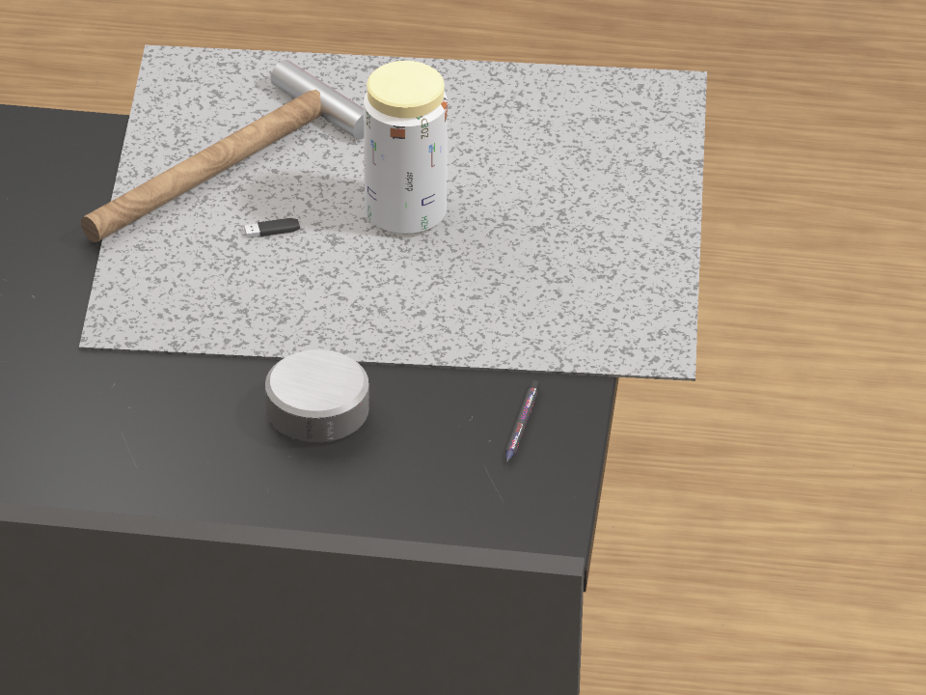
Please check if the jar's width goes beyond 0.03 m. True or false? True
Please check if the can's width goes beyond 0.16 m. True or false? False
